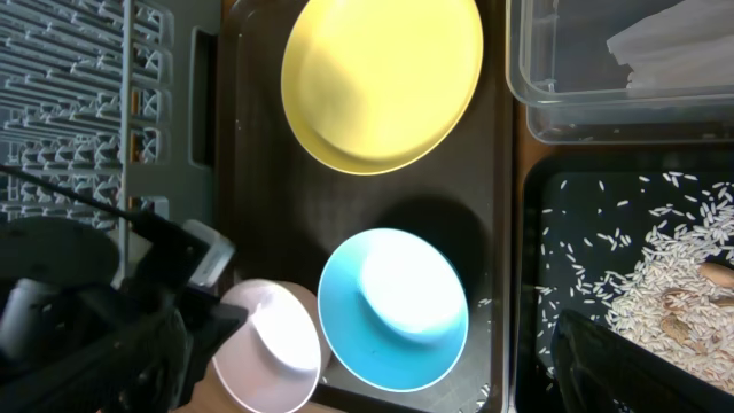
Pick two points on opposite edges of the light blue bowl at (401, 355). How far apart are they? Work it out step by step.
Physical span ≈ 11.4 cm
Edge pixels: (325, 332), (460, 287)
Apparent span = √((460 - 325)² + (332 - 287)²) = 142 px
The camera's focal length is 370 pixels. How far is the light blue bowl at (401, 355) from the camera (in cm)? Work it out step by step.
Depth = focal length · physical span / apparent span = 370 · 11.4 / 142 = 29.7 cm
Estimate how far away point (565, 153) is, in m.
0.26
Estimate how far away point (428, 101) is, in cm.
30.7
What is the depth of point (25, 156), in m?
0.59
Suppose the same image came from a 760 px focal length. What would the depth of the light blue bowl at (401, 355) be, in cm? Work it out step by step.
Depth = focal length · physical span / apparent span = 760 · 11.4 / 142 = 61.0 cm
